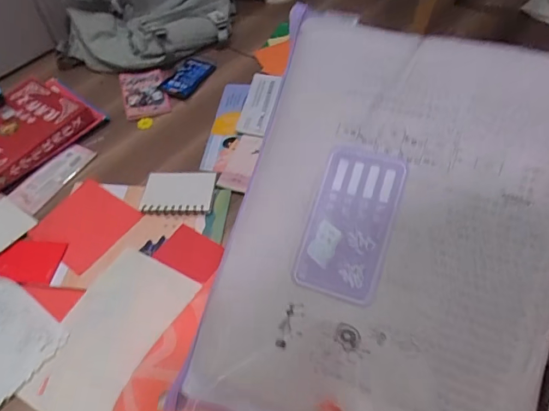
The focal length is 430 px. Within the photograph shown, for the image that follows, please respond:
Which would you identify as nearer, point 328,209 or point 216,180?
point 328,209

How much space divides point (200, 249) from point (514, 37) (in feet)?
3.271

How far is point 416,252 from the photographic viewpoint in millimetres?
267

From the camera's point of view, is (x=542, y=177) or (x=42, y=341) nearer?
(x=542, y=177)

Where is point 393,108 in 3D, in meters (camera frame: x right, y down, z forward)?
(0.081, -0.066, 0.295)

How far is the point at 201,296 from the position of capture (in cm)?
57.7

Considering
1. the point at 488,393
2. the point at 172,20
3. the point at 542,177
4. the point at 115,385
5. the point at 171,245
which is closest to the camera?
the point at 488,393

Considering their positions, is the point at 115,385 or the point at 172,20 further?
the point at 172,20

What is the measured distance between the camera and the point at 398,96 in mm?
296

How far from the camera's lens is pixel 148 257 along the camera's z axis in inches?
27.12

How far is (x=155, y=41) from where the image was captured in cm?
96.6

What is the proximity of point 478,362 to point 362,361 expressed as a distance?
0.210 ft

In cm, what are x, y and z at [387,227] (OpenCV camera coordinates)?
(7.1, 1.4, 27.3)

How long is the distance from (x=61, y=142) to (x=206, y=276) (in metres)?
0.434

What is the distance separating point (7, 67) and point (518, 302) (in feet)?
4.050

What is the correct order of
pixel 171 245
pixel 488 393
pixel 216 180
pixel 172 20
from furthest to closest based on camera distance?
pixel 172 20 → pixel 216 180 → pixel 171 245 → pixel 488 393

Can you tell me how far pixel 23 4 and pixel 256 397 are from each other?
1096 mm

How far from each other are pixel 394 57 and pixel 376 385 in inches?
9.03

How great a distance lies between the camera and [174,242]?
67.7 centimetres

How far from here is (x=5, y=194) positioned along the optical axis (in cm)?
77.7

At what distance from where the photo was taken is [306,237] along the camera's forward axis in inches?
11.23

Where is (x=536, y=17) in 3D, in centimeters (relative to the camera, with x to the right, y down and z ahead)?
(67.2, -48.5, 112.8)

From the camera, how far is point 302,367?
273mm
